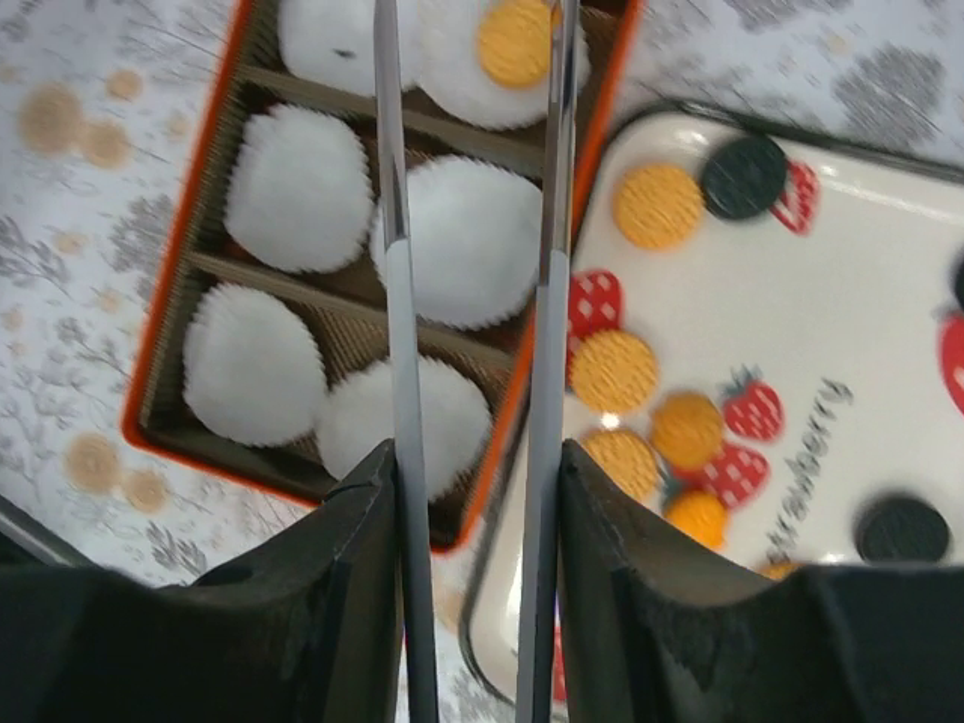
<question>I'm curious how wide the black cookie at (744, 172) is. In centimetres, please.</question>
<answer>About 4.6 centimeters.</answer>
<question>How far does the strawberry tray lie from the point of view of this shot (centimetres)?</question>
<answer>About 35.7 centimeters.</answer>
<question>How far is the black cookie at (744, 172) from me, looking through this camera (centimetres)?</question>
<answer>About 34.7 centimeters.</answer>
